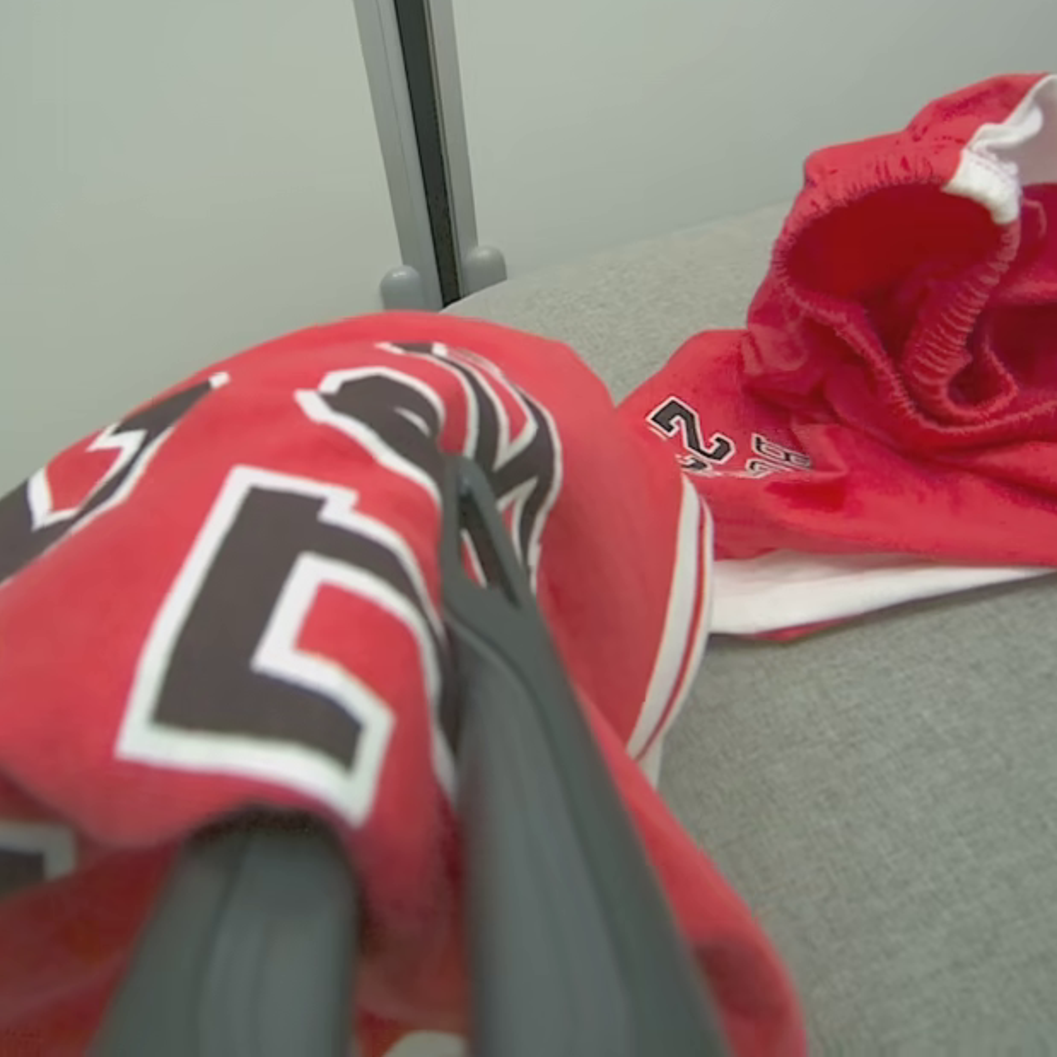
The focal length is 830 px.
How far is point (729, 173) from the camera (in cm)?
78.7
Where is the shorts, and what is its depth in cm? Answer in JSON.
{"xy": [957, 391], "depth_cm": 26.1}
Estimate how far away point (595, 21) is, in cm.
67.6
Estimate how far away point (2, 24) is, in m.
0.58
